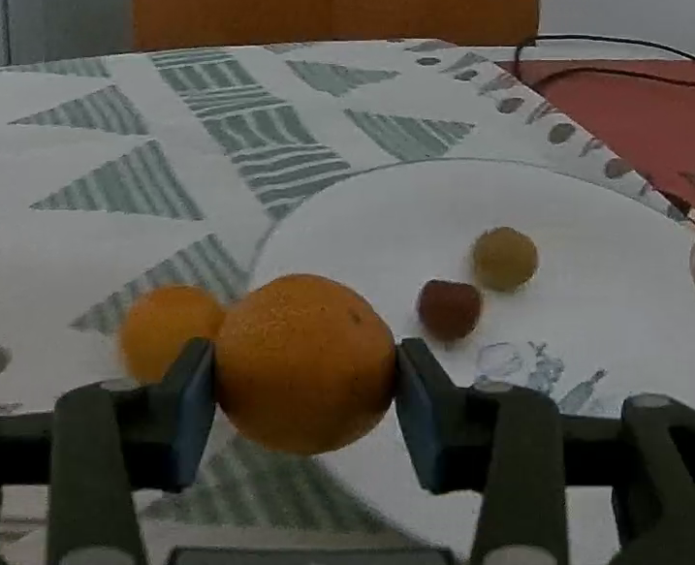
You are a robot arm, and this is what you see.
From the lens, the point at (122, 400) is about 10 cm away.
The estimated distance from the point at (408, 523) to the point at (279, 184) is 22 cm.
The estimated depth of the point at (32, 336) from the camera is 25 cm.
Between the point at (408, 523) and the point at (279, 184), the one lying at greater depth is the point at (279, 184).
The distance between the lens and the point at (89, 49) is 160 cm.
